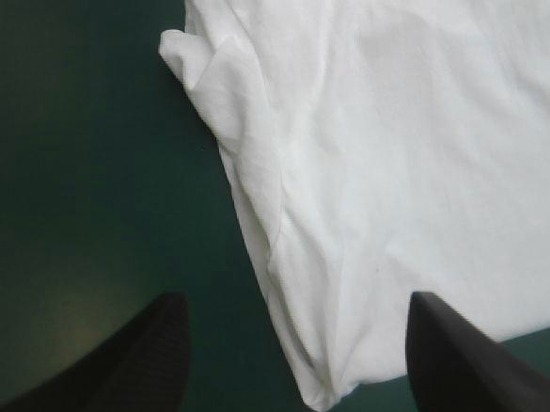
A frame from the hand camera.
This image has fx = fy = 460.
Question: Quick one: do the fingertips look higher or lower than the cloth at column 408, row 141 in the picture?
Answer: Lower.

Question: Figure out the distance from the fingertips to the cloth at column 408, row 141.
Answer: 0.222 m.

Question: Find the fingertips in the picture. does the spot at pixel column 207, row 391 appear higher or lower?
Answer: Lower.

